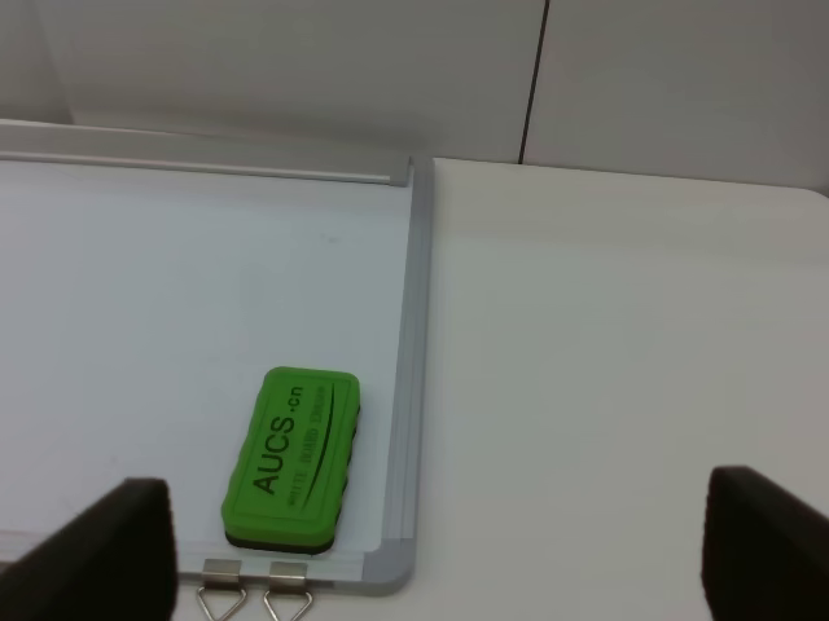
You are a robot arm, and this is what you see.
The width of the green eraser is 5.9 cm.
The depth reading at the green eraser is 42.5 cm.
